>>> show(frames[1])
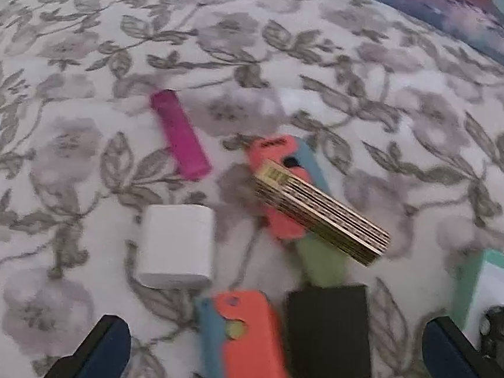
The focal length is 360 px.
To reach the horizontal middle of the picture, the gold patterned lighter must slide left.
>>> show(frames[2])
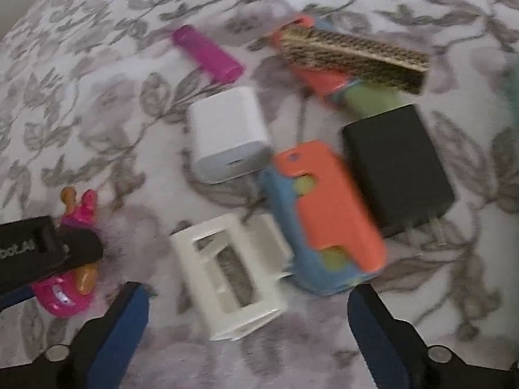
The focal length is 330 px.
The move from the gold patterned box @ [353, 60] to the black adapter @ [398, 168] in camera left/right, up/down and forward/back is 1.0 cm to the right, 5.9 cm down and 2.3 cm back.
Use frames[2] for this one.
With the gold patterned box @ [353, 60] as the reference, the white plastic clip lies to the left in the picture.
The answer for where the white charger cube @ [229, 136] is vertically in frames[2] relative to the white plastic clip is up.
